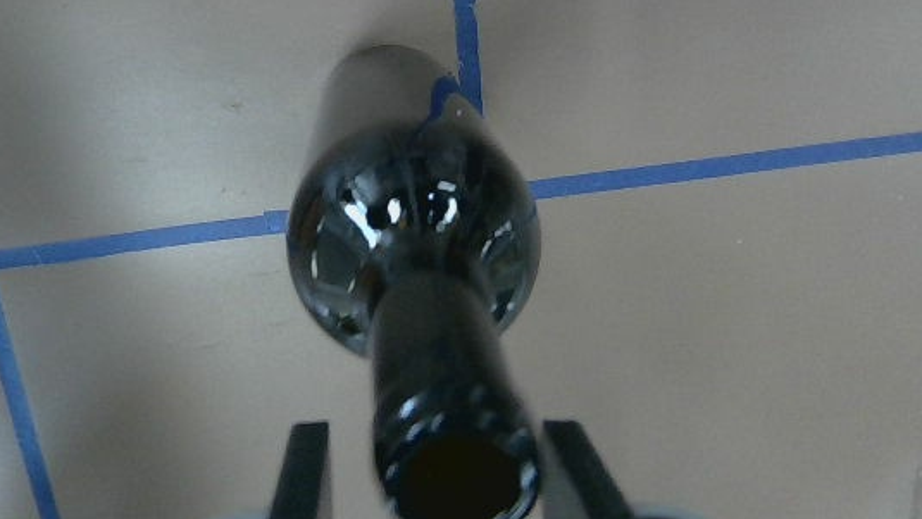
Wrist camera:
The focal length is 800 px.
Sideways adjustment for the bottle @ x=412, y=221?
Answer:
Roughly 3 millimetres to the left for the bottle @ x=412, y=221.
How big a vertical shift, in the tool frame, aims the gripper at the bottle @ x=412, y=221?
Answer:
It's 43 millimetres up.
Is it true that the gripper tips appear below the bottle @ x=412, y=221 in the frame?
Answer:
Yes.
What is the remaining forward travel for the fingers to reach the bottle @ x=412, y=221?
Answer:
I'd say 43 millimetres.
